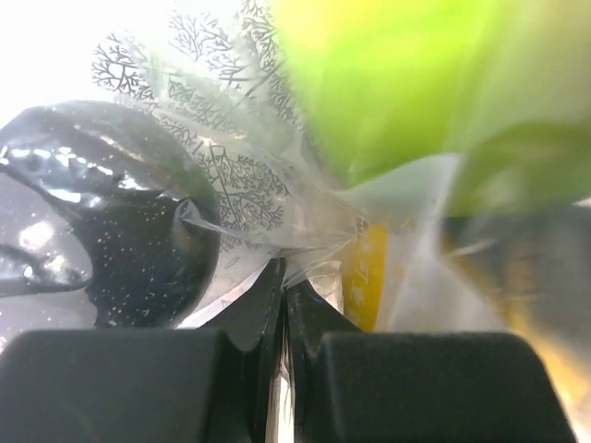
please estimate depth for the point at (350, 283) about 14.5 cm
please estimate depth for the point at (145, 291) about 12.7 cm
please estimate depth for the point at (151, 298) about 12.8 cm
